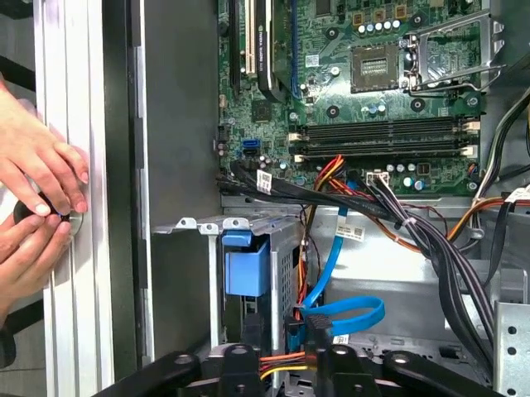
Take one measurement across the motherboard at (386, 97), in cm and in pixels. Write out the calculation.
Actual size ~ 24.3 cm
Edge pixels: (219, 97), (483, 97)
Size in pixels = 483 - 219 = 264 px
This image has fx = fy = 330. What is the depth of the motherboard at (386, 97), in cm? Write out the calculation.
Distance from the camera = focal length * actual size / size in pixels = 330 * 24.3 / 264 = 30.4 cm
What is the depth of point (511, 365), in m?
0.154
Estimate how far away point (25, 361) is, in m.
1.214
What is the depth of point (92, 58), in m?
0.425
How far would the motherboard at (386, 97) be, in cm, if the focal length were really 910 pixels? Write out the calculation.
Distance from the camera = focal length * actual size / size in pixels = 910 * 24.3 / 264 = 83.8 cm
